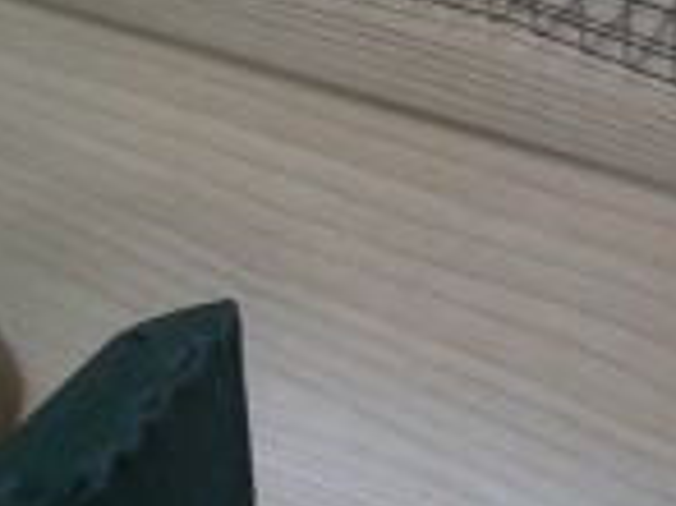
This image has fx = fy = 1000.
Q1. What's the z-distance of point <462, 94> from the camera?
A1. Its depth is about 24.2 centimeters.

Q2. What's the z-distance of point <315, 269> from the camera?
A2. Its depth is about 21.5 centimeters.

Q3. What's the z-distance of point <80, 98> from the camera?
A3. Its depth is about 27.2 centimeters.

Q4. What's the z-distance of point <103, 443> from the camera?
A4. Its depth is about 7.5 centimeters.

